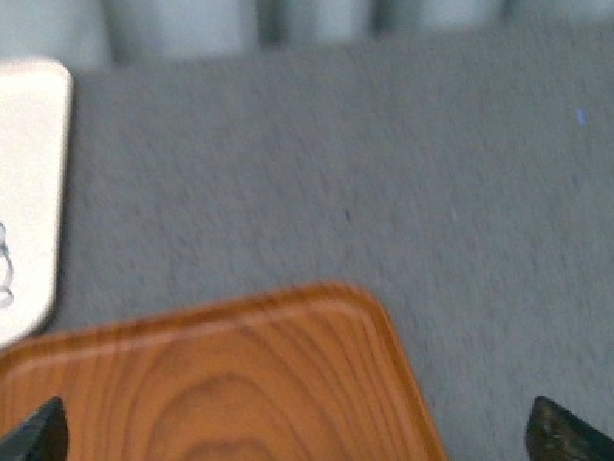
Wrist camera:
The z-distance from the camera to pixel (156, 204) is 0.392 m.
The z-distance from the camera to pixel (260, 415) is 0.290 m.
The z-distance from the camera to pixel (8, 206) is 0.381 m.
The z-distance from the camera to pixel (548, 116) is 0.449 m.
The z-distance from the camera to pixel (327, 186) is 0.402 m.
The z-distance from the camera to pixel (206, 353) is 0.312 m.
